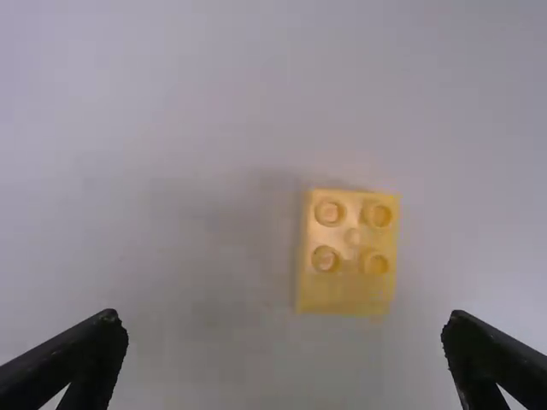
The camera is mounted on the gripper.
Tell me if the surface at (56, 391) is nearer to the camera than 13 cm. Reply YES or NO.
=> YES
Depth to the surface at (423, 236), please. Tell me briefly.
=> 13.0 cm or so.
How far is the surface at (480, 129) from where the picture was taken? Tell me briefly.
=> Somewhere near 13.1 cm.
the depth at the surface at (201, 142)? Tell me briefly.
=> The surface at (201, 142) sits about 12.4 cm away.
